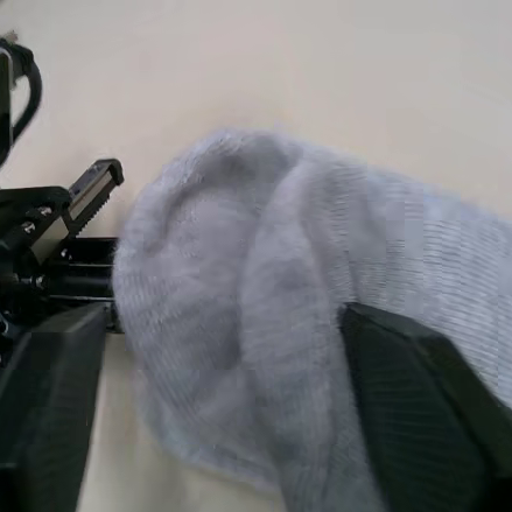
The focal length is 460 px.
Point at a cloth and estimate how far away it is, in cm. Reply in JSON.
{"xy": [262, 230], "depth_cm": 10.3}
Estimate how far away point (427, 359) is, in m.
0.07
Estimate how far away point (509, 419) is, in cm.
6.1
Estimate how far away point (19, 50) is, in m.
0.16
